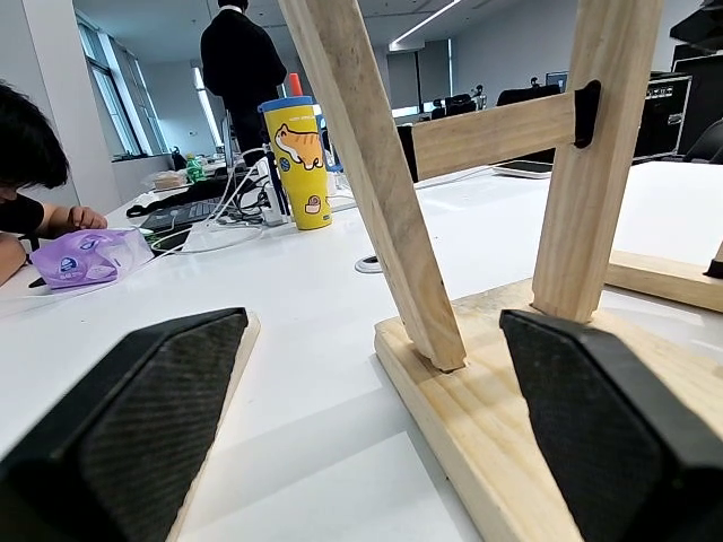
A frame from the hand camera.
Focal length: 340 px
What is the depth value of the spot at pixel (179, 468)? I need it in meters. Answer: 0.066 m
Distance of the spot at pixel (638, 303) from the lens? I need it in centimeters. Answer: 25.2 cm
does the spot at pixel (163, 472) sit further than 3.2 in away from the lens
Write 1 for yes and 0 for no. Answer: 0
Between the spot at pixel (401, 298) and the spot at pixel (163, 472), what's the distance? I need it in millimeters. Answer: 129 mm
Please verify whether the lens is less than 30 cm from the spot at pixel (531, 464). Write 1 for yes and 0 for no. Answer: 1
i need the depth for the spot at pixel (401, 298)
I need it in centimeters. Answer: 17.5 cm
